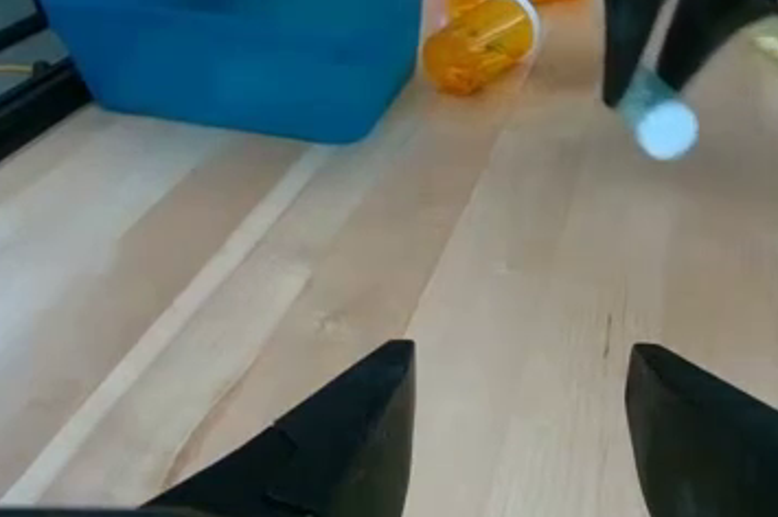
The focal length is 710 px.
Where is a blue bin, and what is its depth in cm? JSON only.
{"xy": [226, 31], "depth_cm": 34.6}
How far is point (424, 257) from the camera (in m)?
0.307
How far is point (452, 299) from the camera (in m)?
0.286
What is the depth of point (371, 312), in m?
0.281
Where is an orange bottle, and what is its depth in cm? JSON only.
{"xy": [485, 40], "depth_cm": 41.8}
